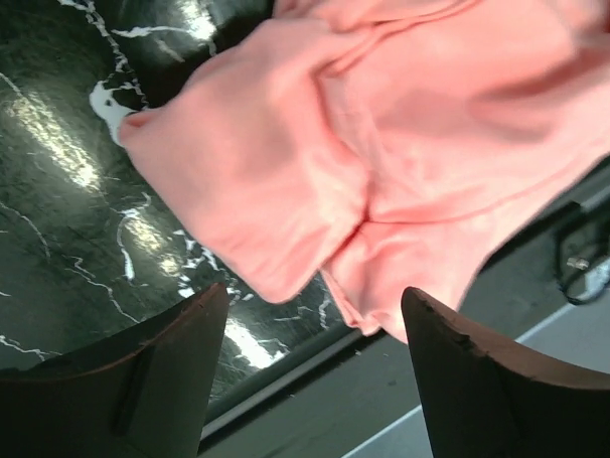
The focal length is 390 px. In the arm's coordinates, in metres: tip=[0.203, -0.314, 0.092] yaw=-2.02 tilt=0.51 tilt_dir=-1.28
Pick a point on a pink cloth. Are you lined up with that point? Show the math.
Pink cloth: at (374, 141)
Going straight down, the gripper lands at: (272, 230)
Offset right in the image ≈ 0.038 m
Offset up in the image ≈ 0.048 m
Image right, in the arm's axes = (cos(yaw), sin(yaw)) = (cos(-2.02), sin(-2.02)) = (-0.434, -0.901)
Image up, in the arm's axes = (-sin(yaw), cos(yaw)) = (0.901, -0.434)
Move = offset right × image right + offset up × image up = 0.038 × (-0.434, -0.901) + 0.048 × (0.901, -0.434) = (0.027, -0.055) m
Goal = tip + move = (0.203, -0.314) + (0.027, -0.055) = (0.230, -0.369) m
Length of the move = √(0.027² + (-0.055)²) = 0.061 m
Lined up (within 0.02 m)? 0.061 ≥ 0.02, so no
